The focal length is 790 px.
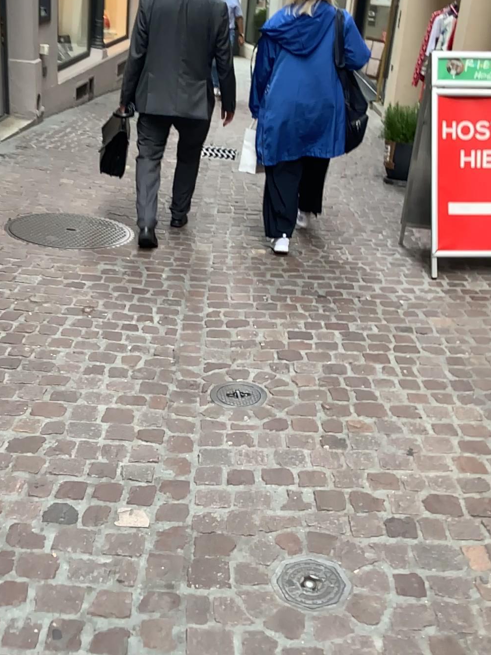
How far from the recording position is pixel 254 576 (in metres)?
2.02

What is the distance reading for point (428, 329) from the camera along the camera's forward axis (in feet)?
11.6

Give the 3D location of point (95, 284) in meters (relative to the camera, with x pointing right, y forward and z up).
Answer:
(-0.73, 3.81, 0.21)

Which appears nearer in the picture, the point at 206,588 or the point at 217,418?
the point at 206,588

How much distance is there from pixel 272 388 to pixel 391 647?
126 centimetres

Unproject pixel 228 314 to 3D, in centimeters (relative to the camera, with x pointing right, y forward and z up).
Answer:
(-8, 362, 6)

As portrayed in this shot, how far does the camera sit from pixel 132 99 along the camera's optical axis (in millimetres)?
4260

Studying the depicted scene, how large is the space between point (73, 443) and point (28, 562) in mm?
561

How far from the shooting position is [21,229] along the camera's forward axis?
14.8ft

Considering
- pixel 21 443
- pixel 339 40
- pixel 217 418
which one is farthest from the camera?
pixel 339 40

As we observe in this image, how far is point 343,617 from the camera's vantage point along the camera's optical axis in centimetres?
191

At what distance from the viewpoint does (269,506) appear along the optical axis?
7.52 ft

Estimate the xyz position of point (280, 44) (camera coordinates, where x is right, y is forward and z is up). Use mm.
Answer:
(187, 4151, 1527)

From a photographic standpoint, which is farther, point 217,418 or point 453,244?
point 453,244

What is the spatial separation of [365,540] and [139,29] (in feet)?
9.97

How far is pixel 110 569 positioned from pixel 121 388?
0.96m

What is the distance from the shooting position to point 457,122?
13.6 feet

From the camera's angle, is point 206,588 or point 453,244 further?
point 453,244

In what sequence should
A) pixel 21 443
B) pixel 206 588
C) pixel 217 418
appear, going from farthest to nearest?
pixel 217 418 > pixel 21 443 > pixel 206 588

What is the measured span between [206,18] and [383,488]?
2.81 m

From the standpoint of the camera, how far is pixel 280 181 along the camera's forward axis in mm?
4603

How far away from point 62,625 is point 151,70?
311 centimetres

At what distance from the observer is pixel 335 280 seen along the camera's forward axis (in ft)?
13.5
